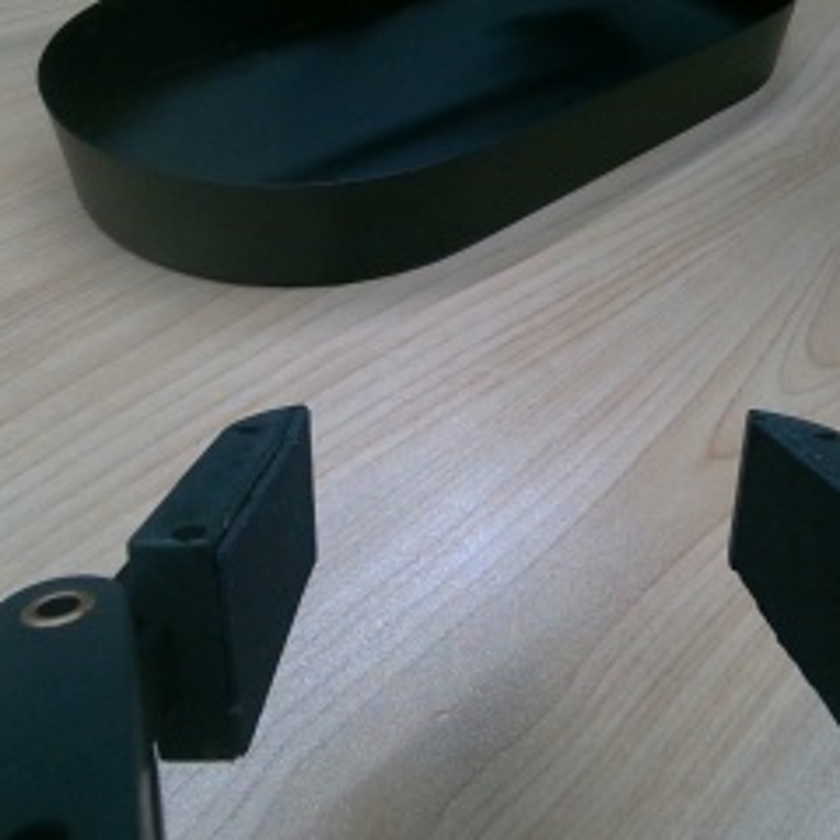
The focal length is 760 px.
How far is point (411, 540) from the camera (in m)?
0.153
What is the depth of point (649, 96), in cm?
23.8
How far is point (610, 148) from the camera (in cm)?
24.0
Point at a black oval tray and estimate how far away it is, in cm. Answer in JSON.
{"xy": [309, 141], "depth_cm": 25.0}
